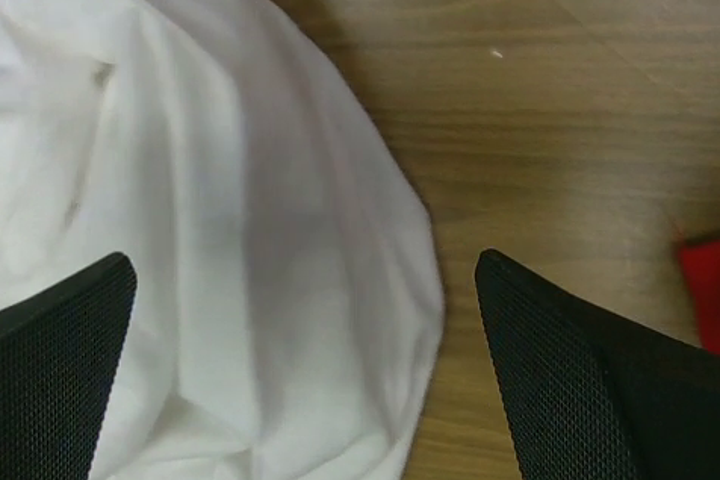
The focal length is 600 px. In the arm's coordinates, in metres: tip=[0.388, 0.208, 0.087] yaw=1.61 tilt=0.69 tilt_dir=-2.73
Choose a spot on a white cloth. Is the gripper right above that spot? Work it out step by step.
White cloth: pixel (53, 108)
Where the gripper would land: (335, 228)
Error right in the picture ≈ -0.083 m
Error up in the picture ≈ 0.037 m
Picture right, in the arm's axes = (cos(yaw), sin(yaw)) = (cos(1.61), sin(1.61)) = (-0.039, 0.999)
Picture up, in the arm's axes = (-sin(yaw), cos(yaw)) = (-0.999, -0.039)
Move = error right · picture right + error up · picture up = -0.083 · (-0.039, 0.999) + 0.037 · (-0.999, -0.039) = (-0.034, -0.084) m
Goal = tip + move = (0.388, 0.208) + (-0.034, -0.084) = (0.354, 0.124) m
Length of the move = √((-0.034)² + (-0.084)²) = 0.091 m
Lined up (within 0.02 m)? 0.091 ≥ 0.02, so no
